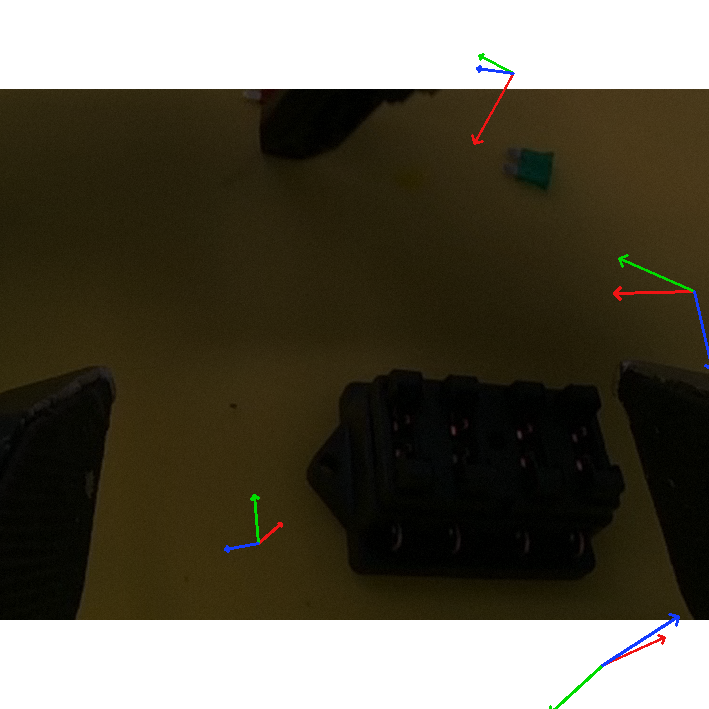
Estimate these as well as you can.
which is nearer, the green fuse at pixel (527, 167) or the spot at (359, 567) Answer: the spot at (359, 567)
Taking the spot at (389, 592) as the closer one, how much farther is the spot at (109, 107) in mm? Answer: 66 mm
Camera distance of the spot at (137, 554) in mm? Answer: 173 mm
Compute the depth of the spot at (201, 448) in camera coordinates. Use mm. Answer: 193 mm
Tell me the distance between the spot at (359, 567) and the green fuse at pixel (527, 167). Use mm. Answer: 175 mm
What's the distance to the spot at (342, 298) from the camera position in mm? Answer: 233 mm
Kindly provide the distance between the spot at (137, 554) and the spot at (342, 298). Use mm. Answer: 99 mm
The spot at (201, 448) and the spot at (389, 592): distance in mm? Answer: 59 mm
